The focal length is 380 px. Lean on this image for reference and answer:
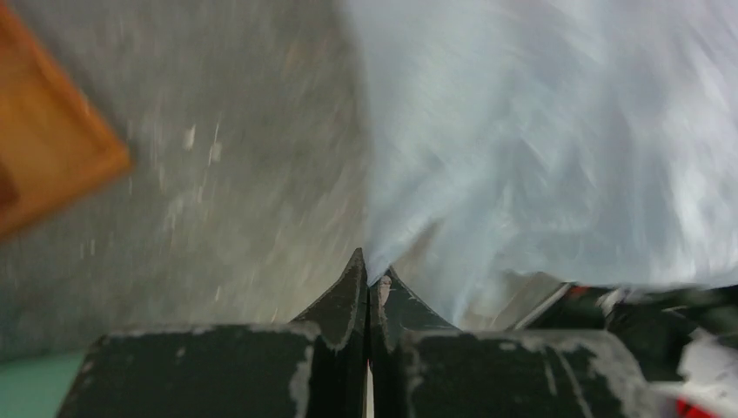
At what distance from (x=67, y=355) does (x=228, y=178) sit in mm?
186

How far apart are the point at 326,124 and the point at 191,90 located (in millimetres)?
134

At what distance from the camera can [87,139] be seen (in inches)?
11.94

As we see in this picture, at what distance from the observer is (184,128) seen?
342 mm

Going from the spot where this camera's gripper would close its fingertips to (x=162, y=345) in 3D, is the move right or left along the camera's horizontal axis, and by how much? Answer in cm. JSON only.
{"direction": "left", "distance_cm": 1.7}

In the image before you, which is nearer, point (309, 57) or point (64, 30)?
point (64, 30)

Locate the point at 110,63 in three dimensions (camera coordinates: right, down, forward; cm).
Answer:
(-22.8, -12.6, 32.0)

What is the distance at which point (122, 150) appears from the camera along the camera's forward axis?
10.89 inches

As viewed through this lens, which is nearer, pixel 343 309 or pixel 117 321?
pixel 343 309

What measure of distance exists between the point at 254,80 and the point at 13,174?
206 millimetres

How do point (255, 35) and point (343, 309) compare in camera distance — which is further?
point (255, 35)

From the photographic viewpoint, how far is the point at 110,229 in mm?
309

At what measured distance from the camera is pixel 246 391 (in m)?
0.030

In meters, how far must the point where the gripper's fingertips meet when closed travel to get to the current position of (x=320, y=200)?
0.252

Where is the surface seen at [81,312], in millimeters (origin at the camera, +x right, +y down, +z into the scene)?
(-233, 81, 296)

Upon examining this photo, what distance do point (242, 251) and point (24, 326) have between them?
16.4cm

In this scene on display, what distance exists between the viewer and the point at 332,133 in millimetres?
407

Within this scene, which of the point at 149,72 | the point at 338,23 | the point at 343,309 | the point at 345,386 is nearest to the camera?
the point at 345,386

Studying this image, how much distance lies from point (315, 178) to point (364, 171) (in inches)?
2.28

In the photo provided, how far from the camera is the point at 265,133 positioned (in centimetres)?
37.4

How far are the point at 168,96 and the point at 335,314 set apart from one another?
0.335m

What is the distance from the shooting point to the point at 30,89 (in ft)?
0.921

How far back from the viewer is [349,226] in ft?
1.334

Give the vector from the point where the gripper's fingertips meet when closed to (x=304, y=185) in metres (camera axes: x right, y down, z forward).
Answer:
(-0.071, -0.044, 0.238)

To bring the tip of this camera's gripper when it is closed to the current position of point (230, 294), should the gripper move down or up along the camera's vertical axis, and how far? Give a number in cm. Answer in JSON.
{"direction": "down", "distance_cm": 6.0}

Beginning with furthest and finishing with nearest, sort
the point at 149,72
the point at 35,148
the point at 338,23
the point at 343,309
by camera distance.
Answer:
the point at 338,23 > the point at 149,72 > the point at 35,148 > the point at 343,309

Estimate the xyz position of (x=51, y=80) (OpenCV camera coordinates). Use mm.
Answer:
(-228, -91, 263)
